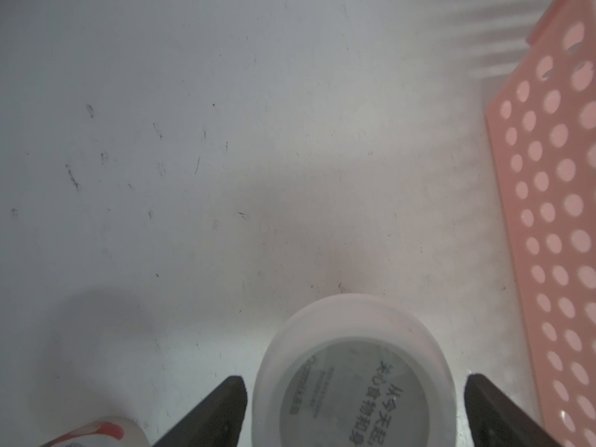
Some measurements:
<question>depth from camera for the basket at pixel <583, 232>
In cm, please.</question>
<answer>Close to 9 centimetres.</answer>
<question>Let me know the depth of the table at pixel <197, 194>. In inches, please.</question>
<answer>Maybe 7 inches.</answer>
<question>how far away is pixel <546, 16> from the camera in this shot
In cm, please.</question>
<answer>Somewhere near 10 centimetres.</answer>
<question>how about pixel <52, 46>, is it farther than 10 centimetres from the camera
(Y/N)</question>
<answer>Y.</answer>
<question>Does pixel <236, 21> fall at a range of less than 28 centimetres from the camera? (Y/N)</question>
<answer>Y.</answer>
